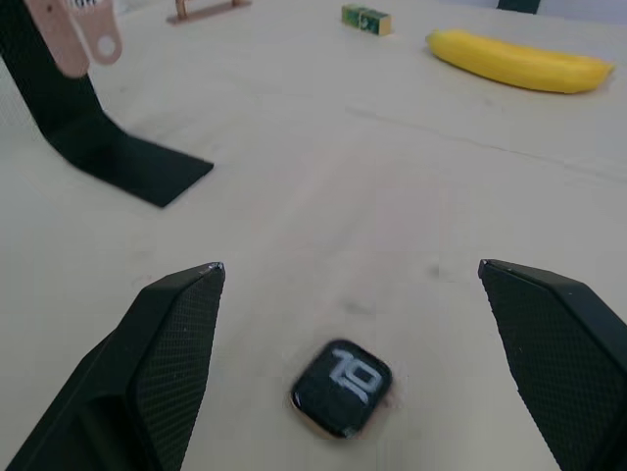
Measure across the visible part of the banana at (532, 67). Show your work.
Real span: about 16.8 cm
Edge pixels: (429, 45), (602, 82)
Span in the image = sqrt((602 - 429)^2 + (82 - 45)^2) = 177 px
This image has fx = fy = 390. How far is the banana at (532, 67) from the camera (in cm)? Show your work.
Depth = focal length * real span / span in the image = 390 * 16.8 / 177 = 37.0 cm
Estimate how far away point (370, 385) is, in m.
0.150
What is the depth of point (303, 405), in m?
0.145
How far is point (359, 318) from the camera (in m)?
0.183
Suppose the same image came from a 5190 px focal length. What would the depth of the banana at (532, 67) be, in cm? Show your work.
Depth = focal length * real span / span in the image = 5190 * 16.8 / 177 = 492.6 cm
